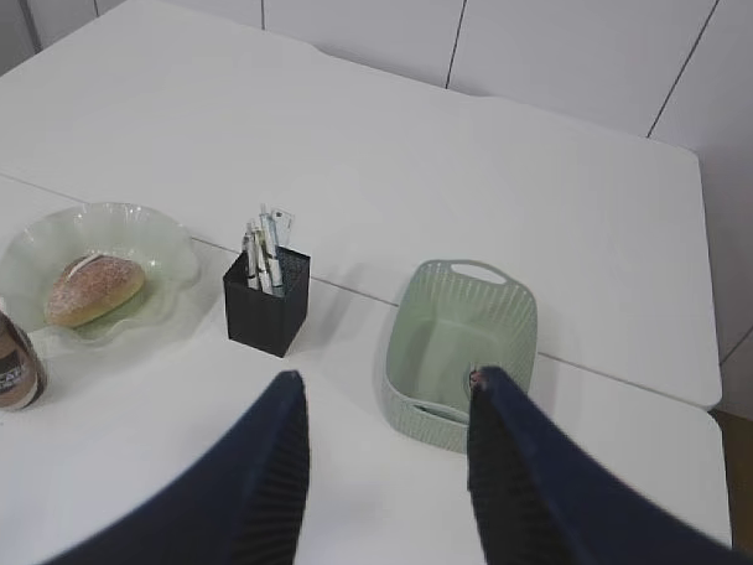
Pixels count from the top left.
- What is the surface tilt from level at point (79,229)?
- About 50°
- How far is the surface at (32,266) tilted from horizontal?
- About 53°
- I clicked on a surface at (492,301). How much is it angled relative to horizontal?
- About 84°
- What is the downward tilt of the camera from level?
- About 47°
